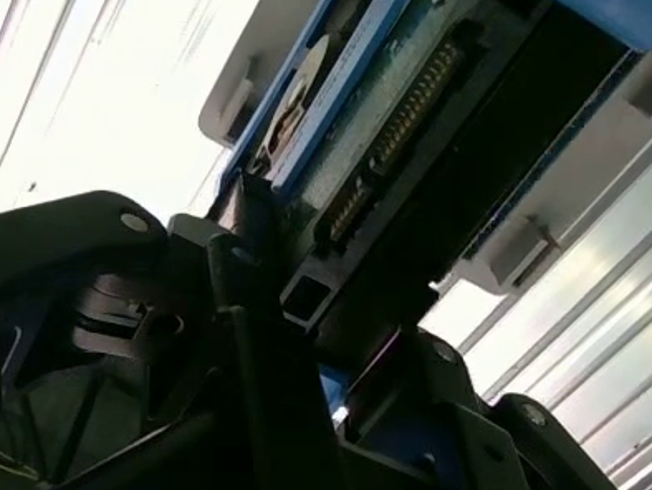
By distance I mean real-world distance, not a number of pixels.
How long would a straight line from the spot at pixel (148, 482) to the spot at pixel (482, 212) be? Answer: The 3D distance between the spot at pixel (148, 482) and the spot at pixel (482, 212) comes to 2.8 in.
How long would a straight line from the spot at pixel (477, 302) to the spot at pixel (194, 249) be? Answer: The 3D distance between the spot at pixel (477, 302) and the spot at pixel (194, 249) comes to 12.5 in.
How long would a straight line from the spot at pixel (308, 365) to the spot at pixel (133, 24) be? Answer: The 3D distance between the spot at pixel (308, 365) and the spot at pixel (133, 24) comes to 11.2 in.
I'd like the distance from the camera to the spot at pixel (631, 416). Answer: The camera is separated from the spot at pixel (631, 416) by 18.1 in.
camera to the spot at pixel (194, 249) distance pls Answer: Relative to the camera, the spot at pixel (194, 249) sits at a depth of 4.7 in.
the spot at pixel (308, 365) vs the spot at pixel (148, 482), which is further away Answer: From the camera's viewpoint, the farther of the spot at pixel (308, 365) and the spot at pixel (148, 482) is the spot at pixel (308, 365).
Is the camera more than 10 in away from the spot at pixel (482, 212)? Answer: No
